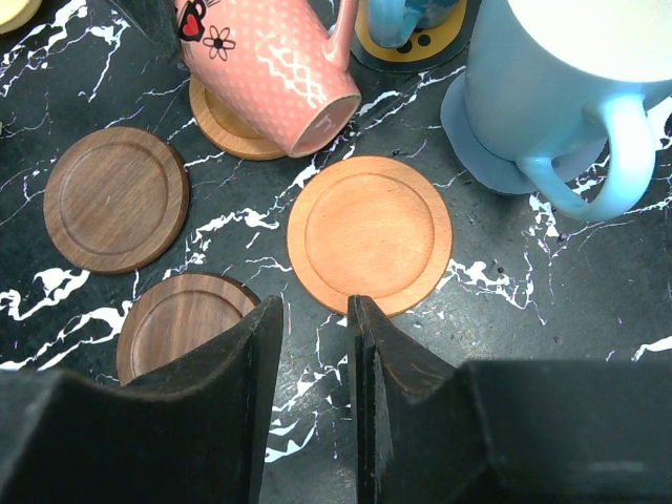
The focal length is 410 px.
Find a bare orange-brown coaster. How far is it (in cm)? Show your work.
Pixel: (370, 233)
Edge pixels: (288, 231), (451, 239)
Size in pixels = √((451 - 288)² + (239 - 231)²) = 163 px
Actual size ≈ 8.8 cm
Depth = focal length · actual size / size in pixels = 410 · 8.8 / 163 = 22.1 cm
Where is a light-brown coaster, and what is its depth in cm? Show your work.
Pixel: (187, 309)
Edge pixels: (118, 348), (236, 282)
Size in pixels = √((236 - 118)² + (348 - 282)²) = 135 px
Actual size ≈ 7.7 cm
Depth = focal length · actual size / size in pixels = 410 · 7.7 / 135 = 23.4 cm
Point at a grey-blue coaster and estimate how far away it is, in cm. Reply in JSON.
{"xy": [498, 173], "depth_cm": 22.5}
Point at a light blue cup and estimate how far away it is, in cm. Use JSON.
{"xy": [393, 18], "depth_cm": 16.1}
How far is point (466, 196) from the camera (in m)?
0.228
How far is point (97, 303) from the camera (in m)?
0.241
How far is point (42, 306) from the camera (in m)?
0.245
